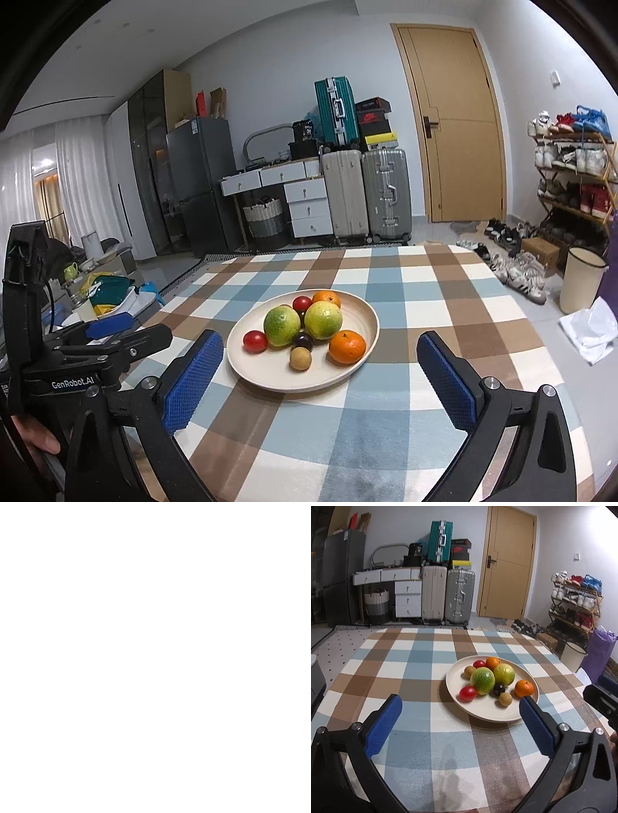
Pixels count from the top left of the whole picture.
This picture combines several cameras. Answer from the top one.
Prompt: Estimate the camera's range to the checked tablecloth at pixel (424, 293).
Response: 36.3 centimeters

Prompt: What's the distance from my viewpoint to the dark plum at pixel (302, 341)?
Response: 27.3 centimeters

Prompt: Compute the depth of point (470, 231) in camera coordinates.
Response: 179.4 centimeters

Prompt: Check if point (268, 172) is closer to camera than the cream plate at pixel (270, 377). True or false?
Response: false

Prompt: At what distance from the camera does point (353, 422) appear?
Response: 18.7 centimeters

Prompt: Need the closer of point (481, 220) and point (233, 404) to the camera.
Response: point (233, 404)

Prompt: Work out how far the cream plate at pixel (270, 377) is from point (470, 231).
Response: 212.7 centimeters

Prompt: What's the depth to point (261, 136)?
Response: 211.0 centimeters

